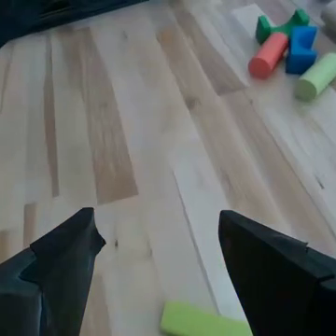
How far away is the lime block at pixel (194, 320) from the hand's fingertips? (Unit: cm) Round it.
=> roughly 17 cm
